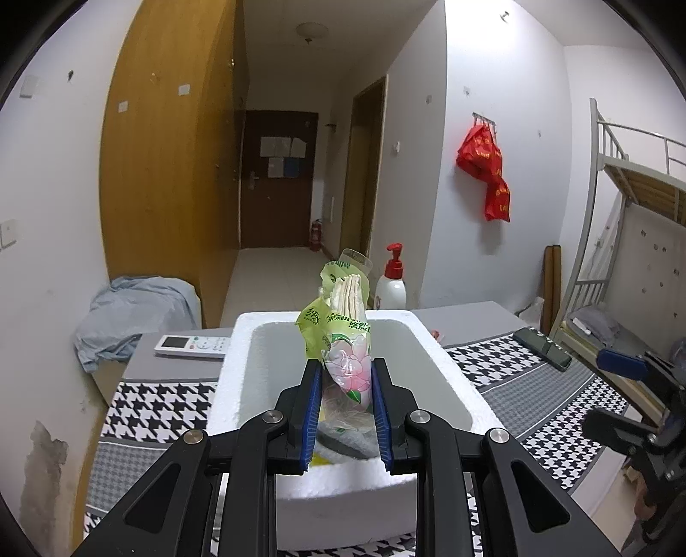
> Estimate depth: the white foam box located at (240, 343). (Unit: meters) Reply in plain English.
The depth is 0.20m.
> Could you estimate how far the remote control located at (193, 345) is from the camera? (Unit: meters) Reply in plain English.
That's 0.41m.
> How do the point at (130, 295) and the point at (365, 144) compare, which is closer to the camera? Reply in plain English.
The point at (130, 295) is closest.
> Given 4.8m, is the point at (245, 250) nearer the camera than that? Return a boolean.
True
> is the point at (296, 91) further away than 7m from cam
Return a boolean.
False
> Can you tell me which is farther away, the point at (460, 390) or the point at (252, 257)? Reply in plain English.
That's the point at (252, 257).
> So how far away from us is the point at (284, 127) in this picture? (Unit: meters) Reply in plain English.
The point at (284, 127) sits about 3.08m away.
